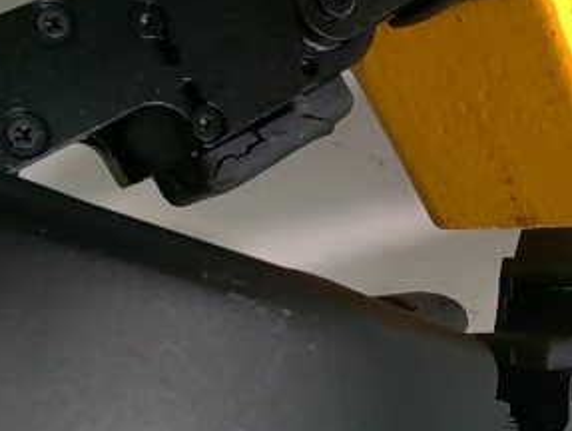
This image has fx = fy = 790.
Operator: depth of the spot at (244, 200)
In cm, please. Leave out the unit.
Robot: 30.2
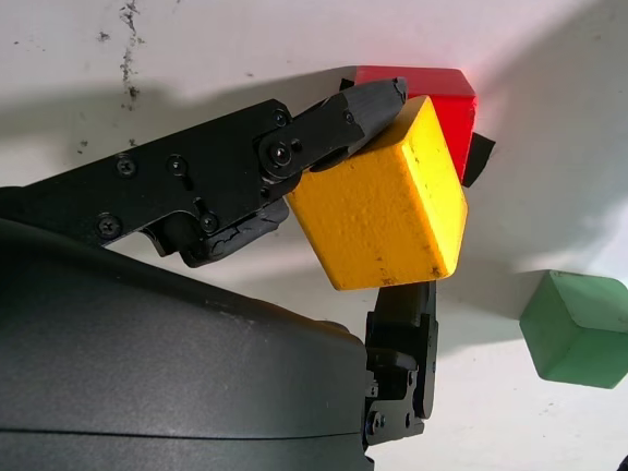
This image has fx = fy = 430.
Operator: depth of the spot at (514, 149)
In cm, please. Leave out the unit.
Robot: 22.3
